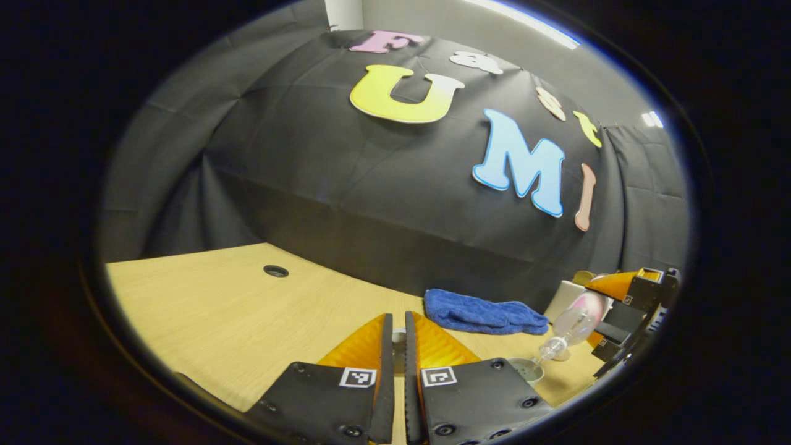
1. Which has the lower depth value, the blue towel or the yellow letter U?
Looking at the blue towel and the yellow letter U, what sits nearer the lens is the blue towel.
